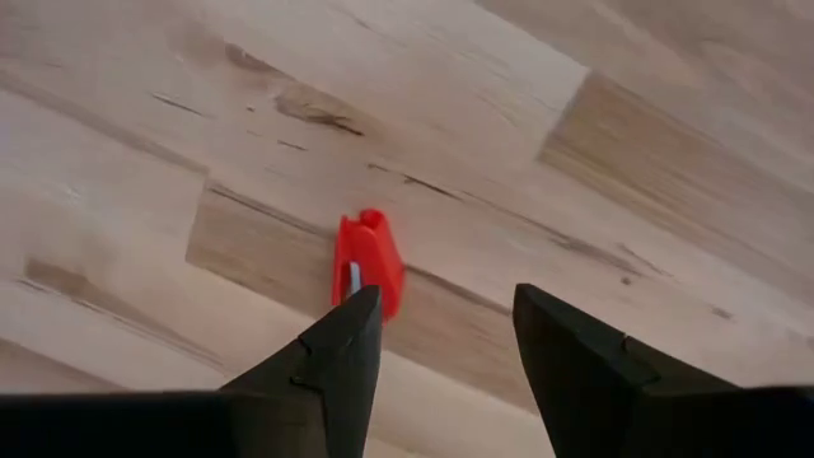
(1) Check: the red stapler lies to the left of the end effector? (yes/no)
Solution: Yes
(2) What depth does the camera see the red stapler at? Answer in mm.
Solution: 144
